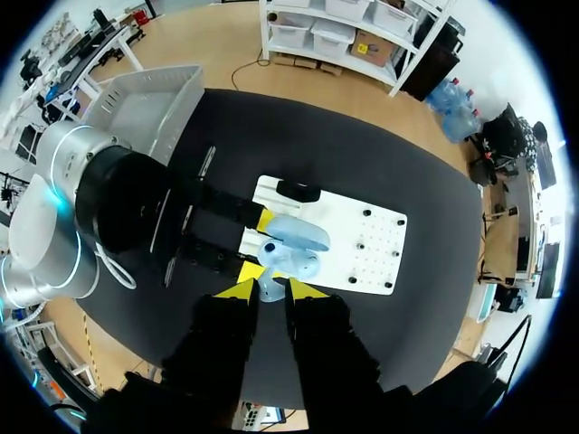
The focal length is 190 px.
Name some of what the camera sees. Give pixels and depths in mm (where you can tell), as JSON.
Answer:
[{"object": "case", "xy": [291, 247], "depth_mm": 140}, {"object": "earbud", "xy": [270, 291]}]

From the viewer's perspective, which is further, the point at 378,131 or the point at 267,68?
the point at 267,68

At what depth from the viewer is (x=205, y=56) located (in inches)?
50.99

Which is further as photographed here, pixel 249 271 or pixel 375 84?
pixel 375 84

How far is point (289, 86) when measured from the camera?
122.5 centimetres

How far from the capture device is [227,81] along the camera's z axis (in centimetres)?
123.5

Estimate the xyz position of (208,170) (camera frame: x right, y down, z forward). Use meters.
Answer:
(-0.129, -0.075, 0.333)

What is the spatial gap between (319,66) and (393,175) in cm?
150.0

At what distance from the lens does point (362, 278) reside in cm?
30.0

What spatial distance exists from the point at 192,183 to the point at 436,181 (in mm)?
492

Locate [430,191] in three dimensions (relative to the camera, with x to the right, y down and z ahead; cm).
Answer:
(34.7, -4.5, 33.5)

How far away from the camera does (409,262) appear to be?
31.1 centimetres

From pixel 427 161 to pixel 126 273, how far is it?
72.5cm

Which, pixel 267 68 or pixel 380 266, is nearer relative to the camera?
pixel 380 266

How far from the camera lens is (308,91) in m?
1.218

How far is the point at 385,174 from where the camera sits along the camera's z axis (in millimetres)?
338

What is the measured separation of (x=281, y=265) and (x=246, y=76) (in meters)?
1.596

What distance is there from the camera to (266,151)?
341mm
